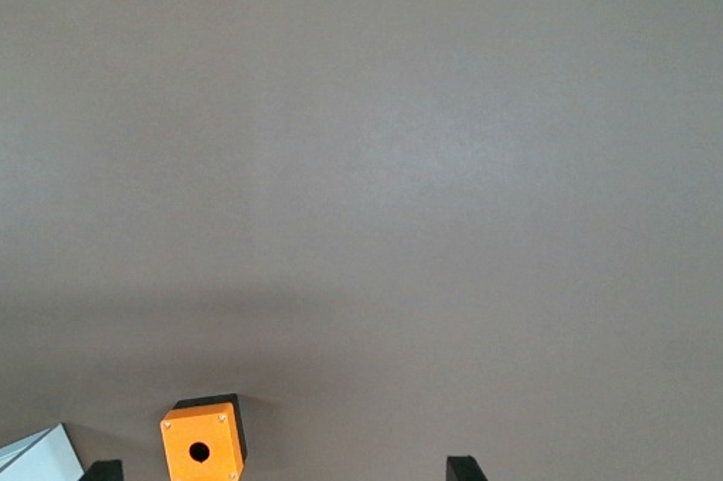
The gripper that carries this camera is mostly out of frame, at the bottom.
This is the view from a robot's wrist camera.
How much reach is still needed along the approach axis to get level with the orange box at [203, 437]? 39.5 centimeters.
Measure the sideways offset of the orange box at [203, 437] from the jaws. Left: 11.0 centimeters.
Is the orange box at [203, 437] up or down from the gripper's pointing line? Down.
